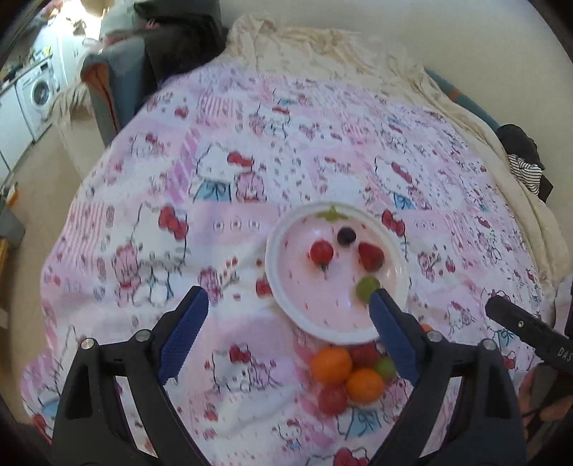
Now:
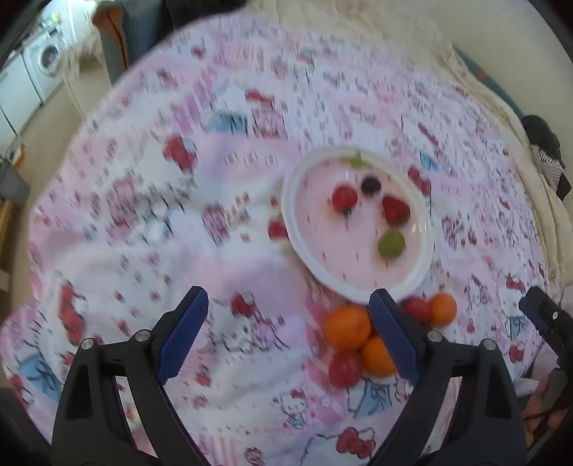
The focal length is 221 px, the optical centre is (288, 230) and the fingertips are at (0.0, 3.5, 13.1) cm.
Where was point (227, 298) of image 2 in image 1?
[226, 349]
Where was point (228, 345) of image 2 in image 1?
[229, 386]
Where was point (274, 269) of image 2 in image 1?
[263, 322]
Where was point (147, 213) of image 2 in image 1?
[150, 278]
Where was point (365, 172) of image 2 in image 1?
[340, 224]
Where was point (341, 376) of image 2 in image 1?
[330, 405]
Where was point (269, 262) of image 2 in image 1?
[258, 317]
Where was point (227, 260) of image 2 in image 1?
[222, 317]
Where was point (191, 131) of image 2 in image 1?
[180, 199]
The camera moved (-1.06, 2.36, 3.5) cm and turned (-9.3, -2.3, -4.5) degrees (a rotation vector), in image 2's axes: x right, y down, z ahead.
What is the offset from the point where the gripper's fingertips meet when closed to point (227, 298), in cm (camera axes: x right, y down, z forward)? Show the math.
Same point in image 1: (226, 349)
Lens distortion: too large to triangulate
Depth by eye ≈ 17.3 cm
Right of the camera ≈ -5.0 cm
Down from the camera ≈ 5.7 cm
Offset = (right, down, depth) - fingertips = (-5.0, 5.7, 17.3) - (0.0, 3.5, 13.1) = (-5.0, 2.2, 4.2) cm
Would the fingertips close on that exact spot? no
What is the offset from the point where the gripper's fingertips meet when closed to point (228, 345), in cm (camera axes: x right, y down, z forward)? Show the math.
Same point in image 1: (229, 386)
Lens distortion: too large to triangulate
Depth by eye ≈ 16.4 cm
Right of the camera ≈ -5.1 cm
Down from the camera ≈ 9.7 cm
Offset = (right, down, depth) - fingertips = (-5.1, 9.7, 16.4) - (0.0, 3.5, 13.1) = (-5.1, 6.2, 3.3) cm
Would the fingertips close on that exact spot? no
